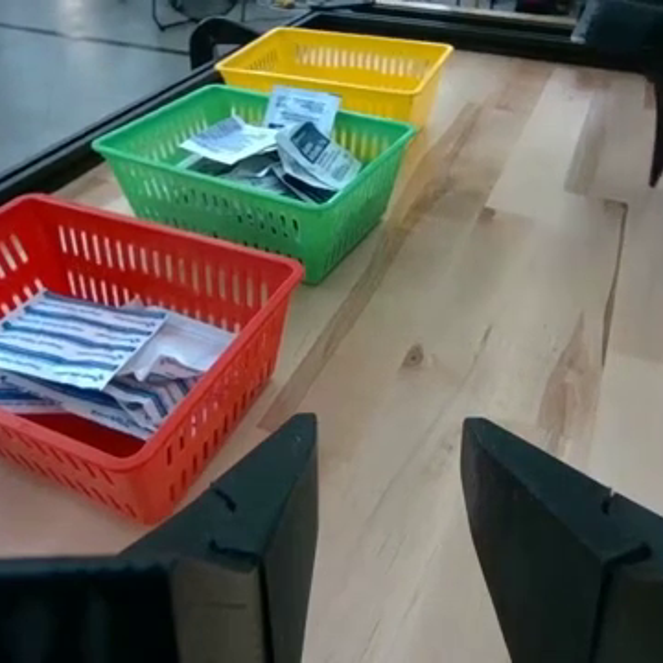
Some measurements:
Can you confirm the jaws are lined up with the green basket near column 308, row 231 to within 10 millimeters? no
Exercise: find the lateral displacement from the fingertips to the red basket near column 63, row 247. left by 146 millimeters
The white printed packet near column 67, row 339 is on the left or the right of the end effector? left
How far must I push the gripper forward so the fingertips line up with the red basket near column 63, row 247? 192 millimeters
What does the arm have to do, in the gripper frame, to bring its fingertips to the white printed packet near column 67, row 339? left by 123 millimeters; down by 29 millimeters; forward by 132 millimeters
